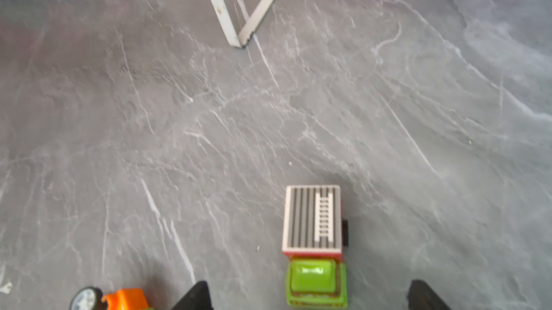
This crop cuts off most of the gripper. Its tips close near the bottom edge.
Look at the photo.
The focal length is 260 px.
In camera coordinates, the toy truck at x=314, y=241 has a depth of 117 millimetres.
The sideways correction needed to align the end effector with the toy truck at x=314, y=241 is 1 millimetre right.
